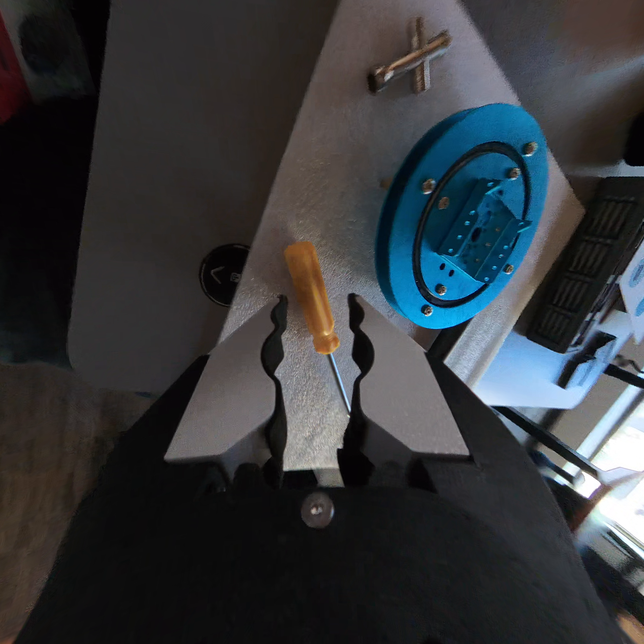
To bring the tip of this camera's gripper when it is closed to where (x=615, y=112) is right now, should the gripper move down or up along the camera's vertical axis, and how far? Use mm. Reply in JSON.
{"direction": "up", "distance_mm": 156}

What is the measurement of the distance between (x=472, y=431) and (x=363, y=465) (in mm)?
204

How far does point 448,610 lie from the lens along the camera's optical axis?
1.55 inches

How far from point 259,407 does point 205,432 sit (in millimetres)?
15

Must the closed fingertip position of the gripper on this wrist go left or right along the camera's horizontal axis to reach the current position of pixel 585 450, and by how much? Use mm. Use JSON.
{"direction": "right", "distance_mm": 2433}

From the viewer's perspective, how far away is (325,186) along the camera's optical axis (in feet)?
0.462

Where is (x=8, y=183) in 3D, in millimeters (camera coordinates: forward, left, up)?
(114, 133, 58)

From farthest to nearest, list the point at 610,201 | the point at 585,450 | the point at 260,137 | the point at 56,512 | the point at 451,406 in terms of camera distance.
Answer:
the point at 585,450 → the point at 56,512 → the point at 610,201 → the point at 260,137 → the point at 451,406

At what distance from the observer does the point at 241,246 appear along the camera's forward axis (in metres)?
0.139

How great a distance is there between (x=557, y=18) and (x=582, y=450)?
3517mm

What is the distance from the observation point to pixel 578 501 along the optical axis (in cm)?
102.3

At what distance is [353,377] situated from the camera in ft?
0.695

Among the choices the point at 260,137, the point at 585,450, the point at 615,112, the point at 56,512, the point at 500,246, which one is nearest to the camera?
the point at 260,137

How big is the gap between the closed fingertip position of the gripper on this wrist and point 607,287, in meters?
0.301

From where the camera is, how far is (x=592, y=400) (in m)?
2.466

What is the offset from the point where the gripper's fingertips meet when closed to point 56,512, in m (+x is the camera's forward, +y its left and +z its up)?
(0.764, 0.901, -0.658)

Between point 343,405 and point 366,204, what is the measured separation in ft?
0.495

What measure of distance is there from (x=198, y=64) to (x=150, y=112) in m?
0.026

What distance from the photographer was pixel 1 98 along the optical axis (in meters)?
0.099

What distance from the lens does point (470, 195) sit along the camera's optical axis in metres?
0.135

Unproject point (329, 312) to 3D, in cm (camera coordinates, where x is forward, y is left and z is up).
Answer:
(15.4, -0.4, 0.5)

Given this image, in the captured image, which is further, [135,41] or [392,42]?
[392,42]

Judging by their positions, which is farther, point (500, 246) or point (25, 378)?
point (25, 378)

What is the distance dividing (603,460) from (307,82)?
12.498ft

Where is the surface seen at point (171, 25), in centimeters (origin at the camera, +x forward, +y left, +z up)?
(9.6, 5.4, 10.5)

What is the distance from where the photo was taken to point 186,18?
0.097 meters

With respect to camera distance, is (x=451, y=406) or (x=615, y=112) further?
(x=615, y=112)
